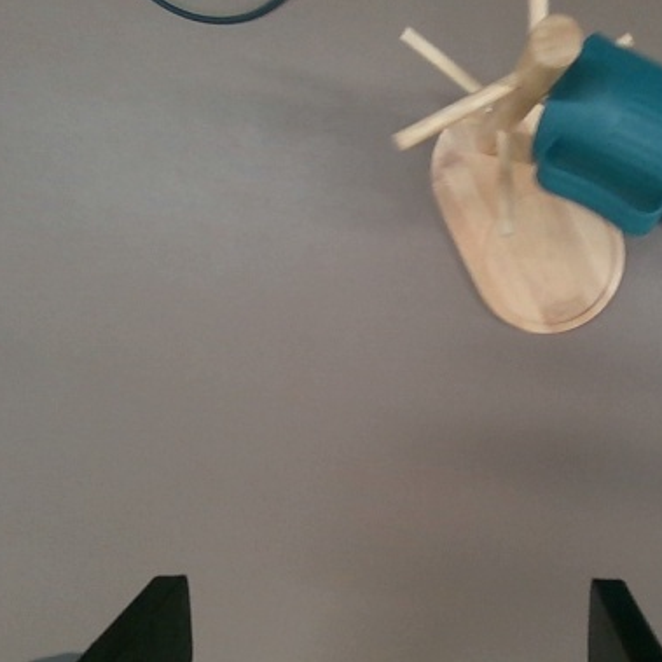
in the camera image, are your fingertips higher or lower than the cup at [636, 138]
lower

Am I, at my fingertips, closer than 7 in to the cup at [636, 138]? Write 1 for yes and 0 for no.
0

